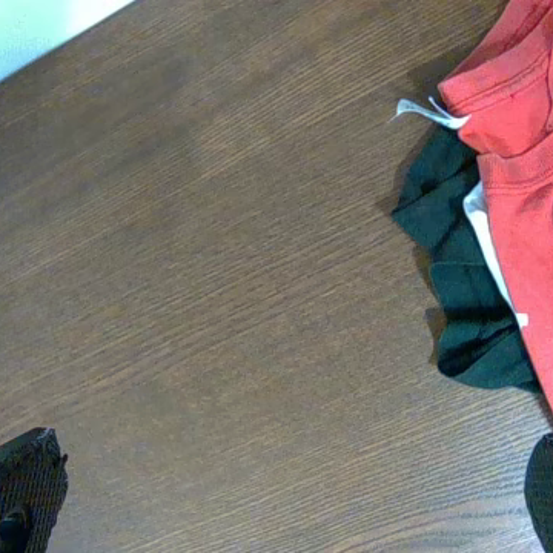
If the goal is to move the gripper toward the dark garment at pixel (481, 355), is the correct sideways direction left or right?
Right
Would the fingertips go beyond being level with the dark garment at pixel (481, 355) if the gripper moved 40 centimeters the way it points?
Yep
